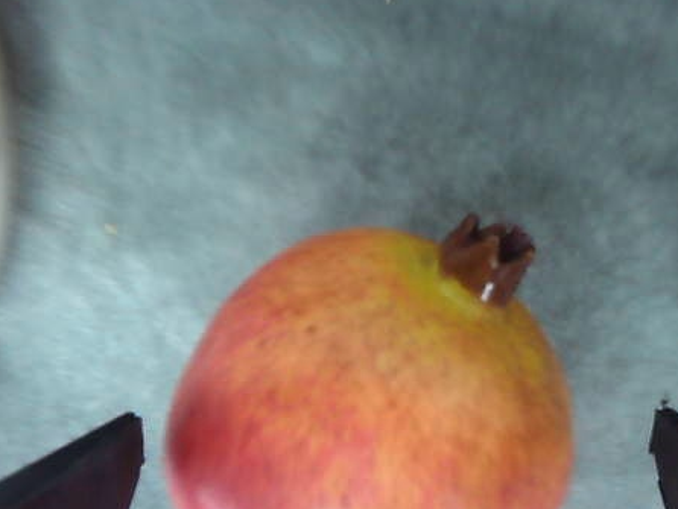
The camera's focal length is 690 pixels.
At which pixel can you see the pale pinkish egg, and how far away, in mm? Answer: pale pinkish egg not visible
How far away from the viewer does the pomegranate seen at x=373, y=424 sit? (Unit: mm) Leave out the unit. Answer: 105
